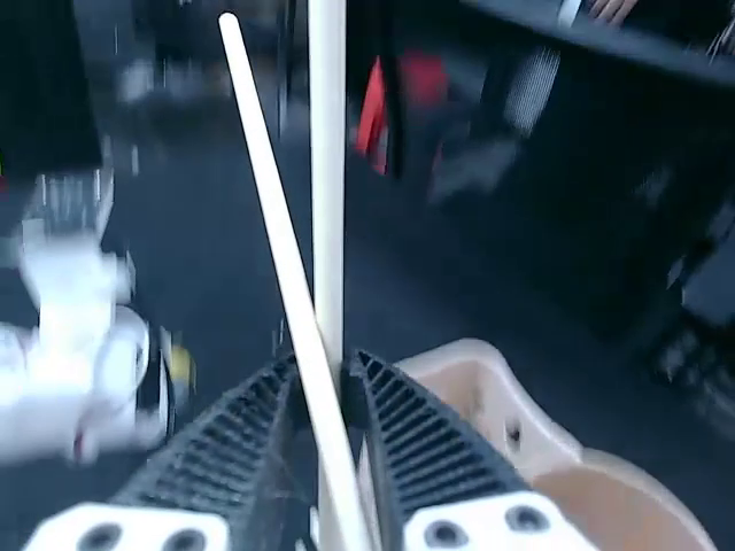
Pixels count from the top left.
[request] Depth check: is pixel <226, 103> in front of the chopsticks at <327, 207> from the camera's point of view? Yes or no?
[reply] No.
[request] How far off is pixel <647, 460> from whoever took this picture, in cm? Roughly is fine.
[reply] The depth is 40 centimeters.
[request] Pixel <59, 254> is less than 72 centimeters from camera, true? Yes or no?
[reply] Yes.
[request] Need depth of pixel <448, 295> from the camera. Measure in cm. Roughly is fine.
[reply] About 49 centimeters from the camera.
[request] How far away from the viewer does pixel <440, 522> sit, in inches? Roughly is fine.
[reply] Roughly 3 inches from the viewpoint.
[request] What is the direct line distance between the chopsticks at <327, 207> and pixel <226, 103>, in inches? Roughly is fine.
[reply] Around 76 inches, point to point.
